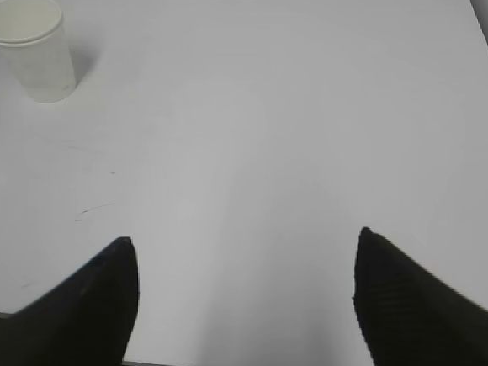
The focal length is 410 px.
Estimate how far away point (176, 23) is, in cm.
52.8
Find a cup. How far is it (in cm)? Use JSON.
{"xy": [34, 47], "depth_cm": 38.9}
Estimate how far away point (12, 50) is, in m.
0.388
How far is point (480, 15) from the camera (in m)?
0.609
